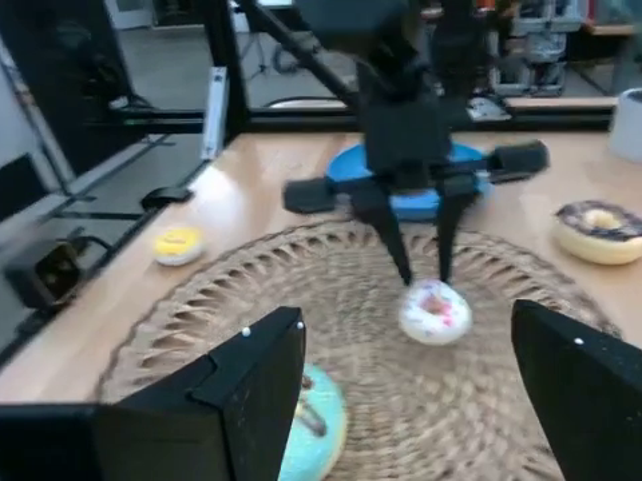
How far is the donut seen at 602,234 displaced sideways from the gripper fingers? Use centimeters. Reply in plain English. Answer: About 19.1 cm right.
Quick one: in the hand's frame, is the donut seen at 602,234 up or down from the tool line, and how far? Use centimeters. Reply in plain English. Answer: You'd move 6.7 cm down.
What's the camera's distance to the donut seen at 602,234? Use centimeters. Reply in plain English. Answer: 38.0 cm from the camera.
